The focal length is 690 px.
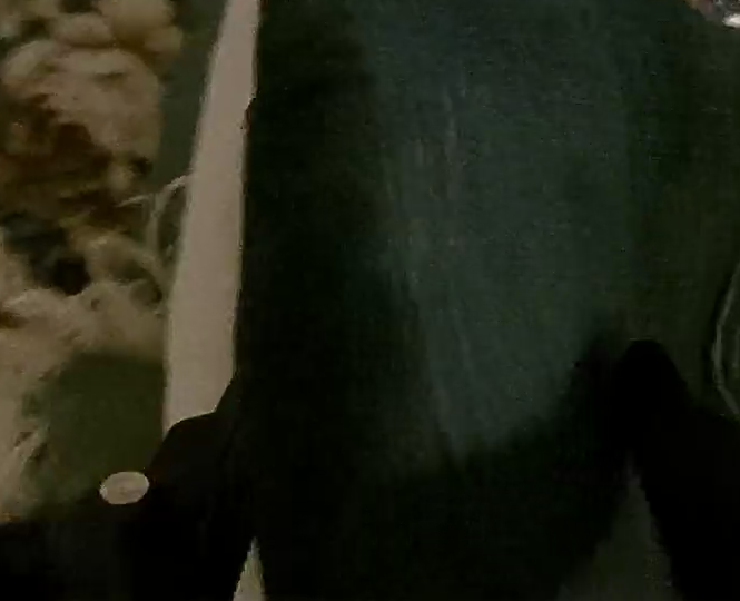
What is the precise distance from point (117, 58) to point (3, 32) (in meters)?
0.05

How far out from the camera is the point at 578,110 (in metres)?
0.12

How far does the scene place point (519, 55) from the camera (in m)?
0.12

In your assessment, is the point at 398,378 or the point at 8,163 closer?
the point at 398,378

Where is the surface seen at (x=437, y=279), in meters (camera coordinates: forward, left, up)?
(0.103, -0.010, 0.003)

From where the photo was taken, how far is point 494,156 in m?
0.11

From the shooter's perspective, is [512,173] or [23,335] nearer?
[512,173]

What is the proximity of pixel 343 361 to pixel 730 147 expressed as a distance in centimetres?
11.2

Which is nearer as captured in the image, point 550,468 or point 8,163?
point 550,468

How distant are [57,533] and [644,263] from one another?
0.12m

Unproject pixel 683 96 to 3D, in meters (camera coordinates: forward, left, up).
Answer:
(0.141, -0.073, 0.046)

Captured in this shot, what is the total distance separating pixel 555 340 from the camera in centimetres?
11.1

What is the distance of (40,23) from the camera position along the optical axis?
22.8 cm

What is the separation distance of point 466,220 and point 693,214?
0.215 feet

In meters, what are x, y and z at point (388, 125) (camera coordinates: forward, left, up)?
(0.105, -0.003, 0.028)

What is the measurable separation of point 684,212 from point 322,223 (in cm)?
8.4

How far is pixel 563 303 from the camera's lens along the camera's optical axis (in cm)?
11.4

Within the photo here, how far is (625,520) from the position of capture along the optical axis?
111 millimetres

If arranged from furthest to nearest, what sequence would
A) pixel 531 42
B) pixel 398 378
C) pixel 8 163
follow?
pixel 8 163, pixel 531 42, pixel 398 378

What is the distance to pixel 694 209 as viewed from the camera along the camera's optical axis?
0.14 metres

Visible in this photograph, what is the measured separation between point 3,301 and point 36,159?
0.05 meters

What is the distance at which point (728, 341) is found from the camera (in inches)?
5.56

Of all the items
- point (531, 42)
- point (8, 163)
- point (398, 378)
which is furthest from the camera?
point (8, 163)
